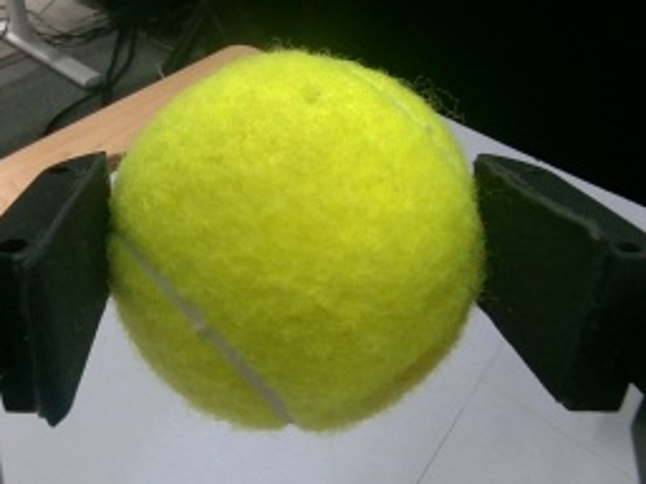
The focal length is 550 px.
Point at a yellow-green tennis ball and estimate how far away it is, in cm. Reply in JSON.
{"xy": [296, 255], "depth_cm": 6.5}
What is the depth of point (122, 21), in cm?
200.7
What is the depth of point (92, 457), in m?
0.279
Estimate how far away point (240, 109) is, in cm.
7.0
